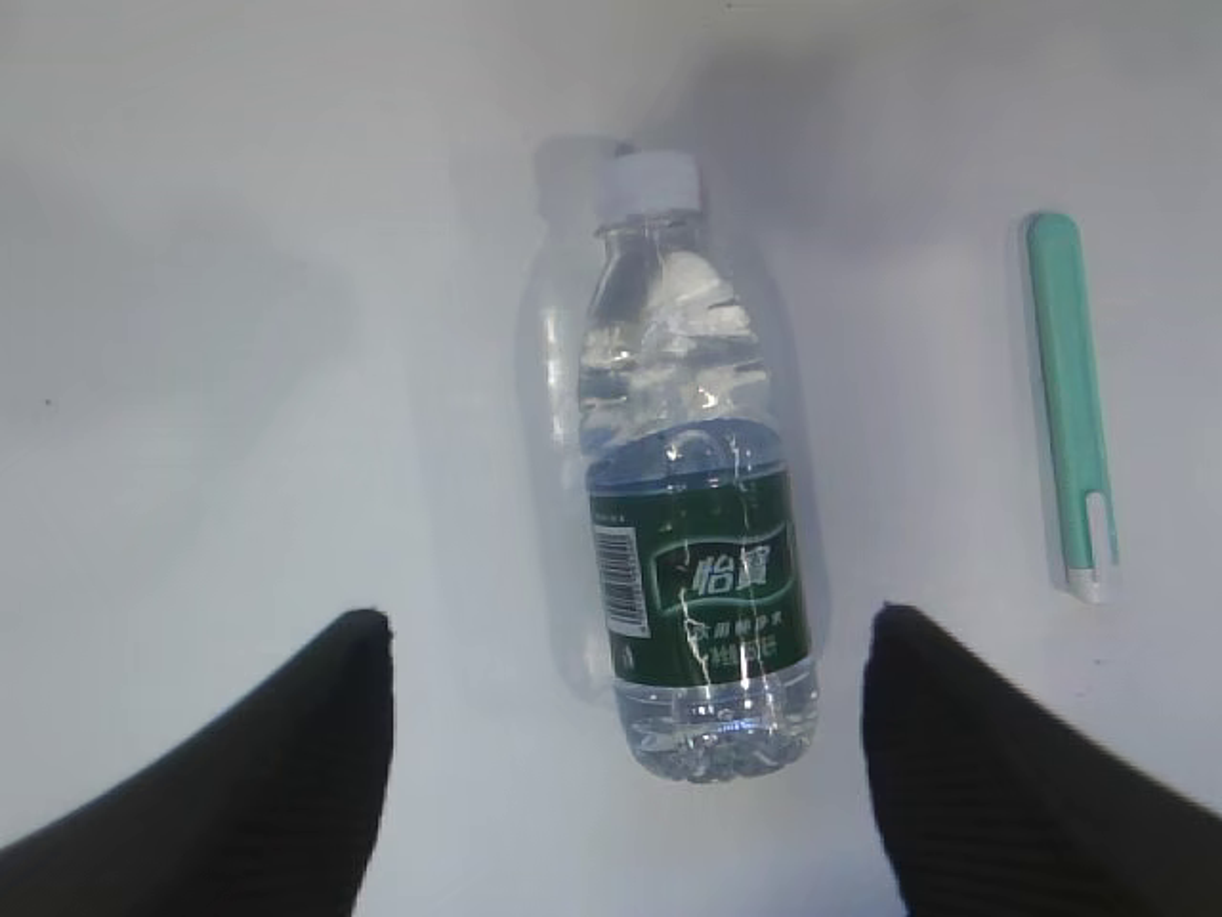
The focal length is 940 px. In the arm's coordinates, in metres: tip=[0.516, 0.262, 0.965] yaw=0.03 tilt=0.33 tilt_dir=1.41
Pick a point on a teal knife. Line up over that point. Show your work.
Teal knife: pixel (1068, 392)
Going straight down, the gripper lands at: (588, 514)
Gap right in the picture ≈ 0.158 m
Gap up in the picture ≈ 0.035 m
Picture right, in the arm's axes = (cos(yaw), sin(yaw)) = (cos(0.03), sin(0.03)) = (1.000, 0.030)
Picture up, in the arm's axes = (-sin(yaw), cos(yaw)) = (-0.030, 1.000)
Move = gap right · picture right + gap up · picture up = 0.158 · (1.000, 0.030) + 0.035 · (-0.030, 1.000) = (0.157, 0.040) m
Goal = tip + move = (0.516, 0.262) + (0.157, 0.040) = (0.673, 0.302) m
Length of the move = √(0.157² + 0.040²) = 0.162 m
Lined up to begin with (within 0.02 m)? 0.162 ≥ 0.02, so no
